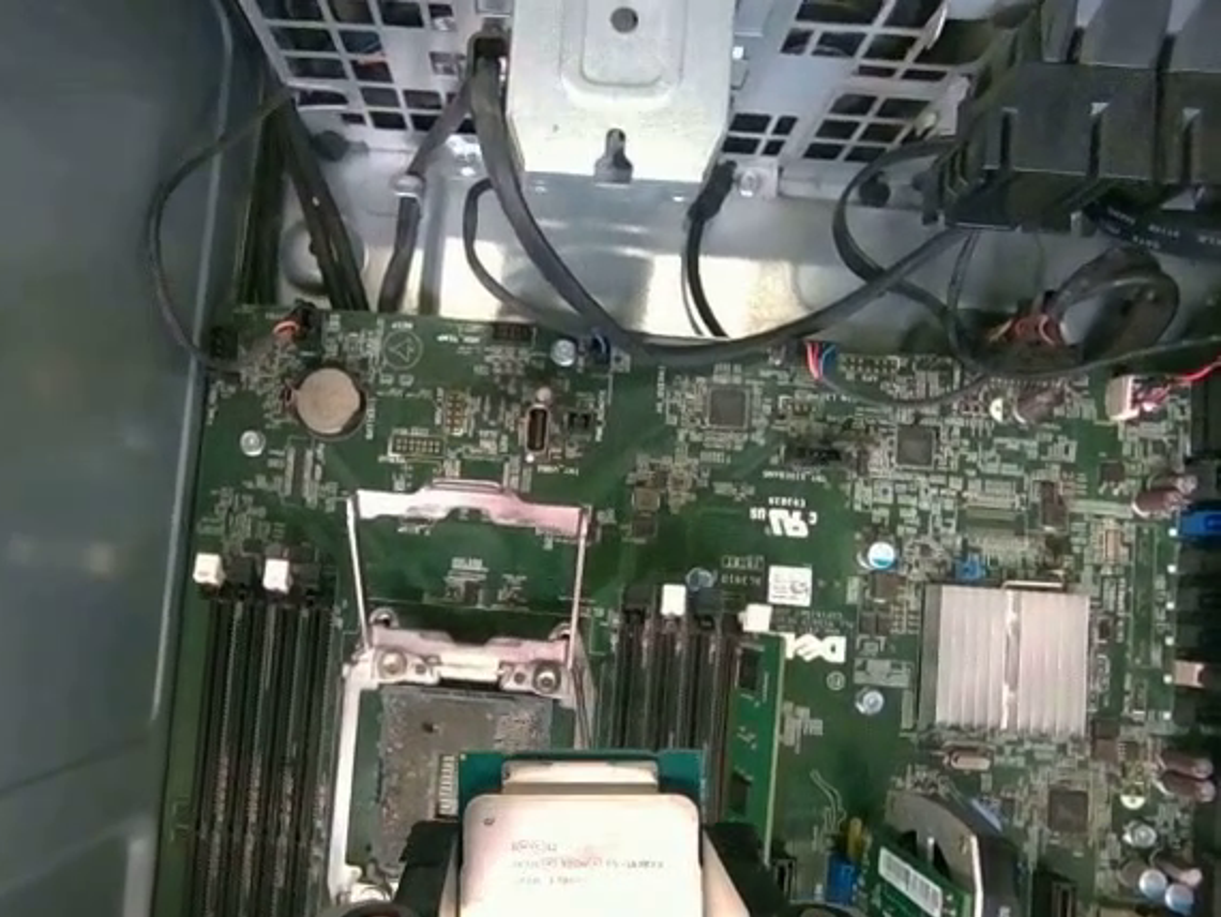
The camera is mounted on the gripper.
Prompt: Estimate the finned heat sink's real width, not how big it looks in the image. Give it in millimeters. A rough figure will do. Format: JSON
Response: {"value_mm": 47}

Prompt: Compute the depth of the finned heat sink in camera coordinates. Give it in millimeters. A rough figure will do. Format: JSON
Response: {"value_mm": 245}

Prompt: What's the distance from my viewpoint to the cpu cover? Give it in millimeters. A rough figure will do. Format: JSON
Response: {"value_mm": 261}

